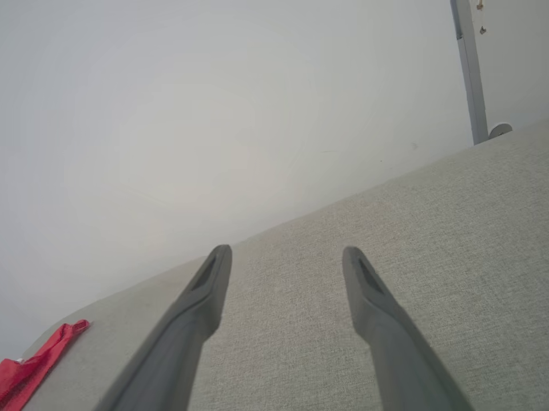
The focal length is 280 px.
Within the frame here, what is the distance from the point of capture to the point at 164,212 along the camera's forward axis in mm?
602

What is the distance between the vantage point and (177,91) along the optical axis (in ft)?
1.579

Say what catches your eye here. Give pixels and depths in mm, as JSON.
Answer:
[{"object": "garment", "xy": [14, 374], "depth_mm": 391}]

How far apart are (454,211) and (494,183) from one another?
0.054m

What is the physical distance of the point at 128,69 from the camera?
0.470 meters

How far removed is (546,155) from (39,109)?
759mm

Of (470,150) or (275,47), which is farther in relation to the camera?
(275,47)

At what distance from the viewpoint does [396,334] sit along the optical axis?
6.5 cm

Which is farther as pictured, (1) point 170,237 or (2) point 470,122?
(1) point 170,237

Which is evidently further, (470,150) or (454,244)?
(470,150)

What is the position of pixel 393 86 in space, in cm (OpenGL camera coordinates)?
(19.7, 19.7, -45.5)

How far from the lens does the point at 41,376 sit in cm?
40.6

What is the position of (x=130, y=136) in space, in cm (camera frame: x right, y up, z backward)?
(-26.8, 12.8, -52.7)

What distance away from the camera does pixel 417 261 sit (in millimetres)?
242

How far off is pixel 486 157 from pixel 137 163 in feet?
1.849

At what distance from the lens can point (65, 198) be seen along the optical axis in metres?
0.601

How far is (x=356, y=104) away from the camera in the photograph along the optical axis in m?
0.472

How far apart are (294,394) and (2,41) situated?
679 mm
